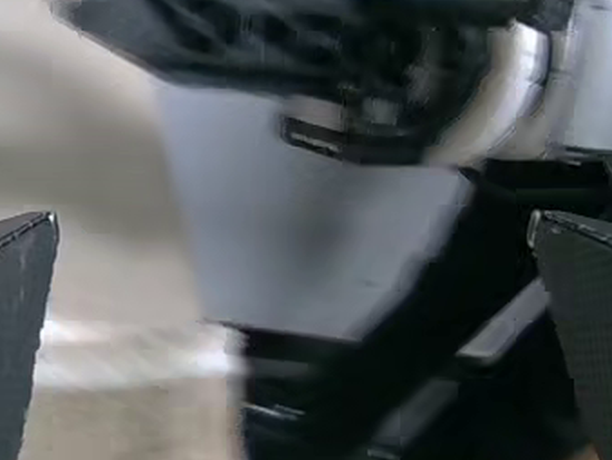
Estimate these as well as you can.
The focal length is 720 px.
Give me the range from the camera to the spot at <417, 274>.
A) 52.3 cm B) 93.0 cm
B) 93.0 cm
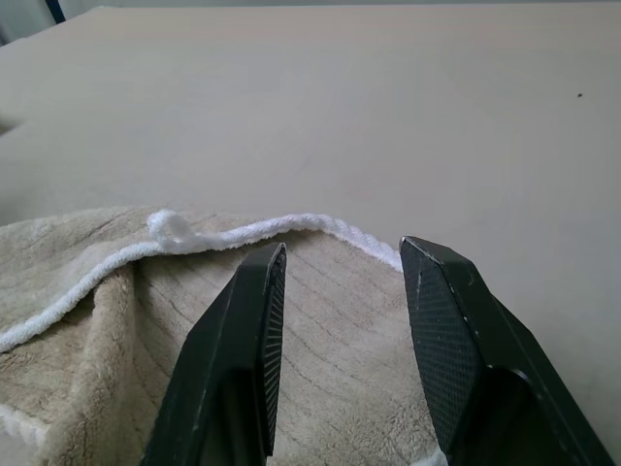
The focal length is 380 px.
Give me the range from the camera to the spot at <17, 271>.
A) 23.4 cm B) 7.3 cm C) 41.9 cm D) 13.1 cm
A) 23.4 cm
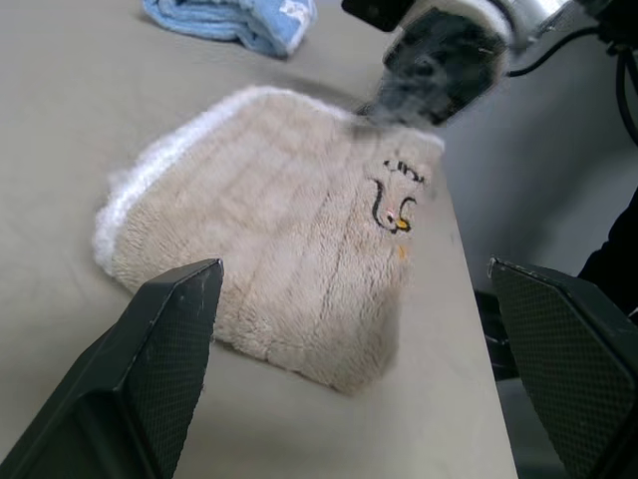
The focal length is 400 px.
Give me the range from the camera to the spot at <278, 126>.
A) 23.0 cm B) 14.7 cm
A) 23.0 cm
